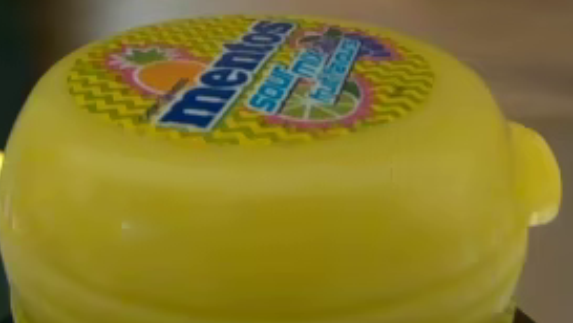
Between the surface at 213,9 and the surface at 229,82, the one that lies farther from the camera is the surface at 213,9.
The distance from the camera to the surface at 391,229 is 62 millimetres.
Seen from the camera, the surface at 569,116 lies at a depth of 226 millimetres.
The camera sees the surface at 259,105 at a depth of 70 millimetres.
